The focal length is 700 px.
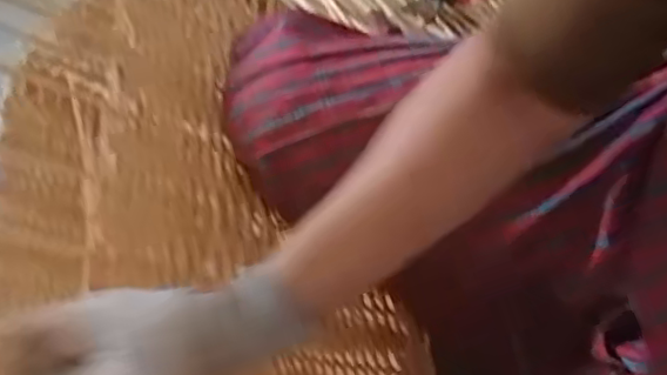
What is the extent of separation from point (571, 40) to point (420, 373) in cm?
35.0

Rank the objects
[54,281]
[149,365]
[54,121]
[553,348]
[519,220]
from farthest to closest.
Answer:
[54,121]
[54,281]
[553,348]
[519,220]
[149,365]

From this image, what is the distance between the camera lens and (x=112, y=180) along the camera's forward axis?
1.709ft

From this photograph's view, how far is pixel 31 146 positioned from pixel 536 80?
56.9cm

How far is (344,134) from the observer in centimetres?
52.5

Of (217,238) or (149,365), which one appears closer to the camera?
(149,365)

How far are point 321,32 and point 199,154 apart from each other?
14.1 cm

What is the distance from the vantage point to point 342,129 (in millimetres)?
524

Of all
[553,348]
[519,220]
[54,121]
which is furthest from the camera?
[54,121]

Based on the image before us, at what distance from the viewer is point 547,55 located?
38.9cm

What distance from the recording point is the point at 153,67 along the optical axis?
1.908 feet

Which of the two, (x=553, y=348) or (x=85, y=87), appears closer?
(x=553, y=348)

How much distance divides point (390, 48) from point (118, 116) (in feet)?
0.698

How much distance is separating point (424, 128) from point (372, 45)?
0.558ft

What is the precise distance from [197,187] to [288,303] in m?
0.204

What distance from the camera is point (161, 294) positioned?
40.2 cm

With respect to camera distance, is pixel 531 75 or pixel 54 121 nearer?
pixel 531 75

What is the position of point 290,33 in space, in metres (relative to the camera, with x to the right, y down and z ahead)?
(-0.034, -0.124, 0.568)

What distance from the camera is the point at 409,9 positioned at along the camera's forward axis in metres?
1.015

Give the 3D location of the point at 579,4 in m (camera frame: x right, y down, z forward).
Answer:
(0.137, -0.102, 0.374)

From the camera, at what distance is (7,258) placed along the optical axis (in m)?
0.703

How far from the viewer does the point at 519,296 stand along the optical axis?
61.0 centimetres

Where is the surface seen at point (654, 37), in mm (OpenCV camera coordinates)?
(178, -84, 370)
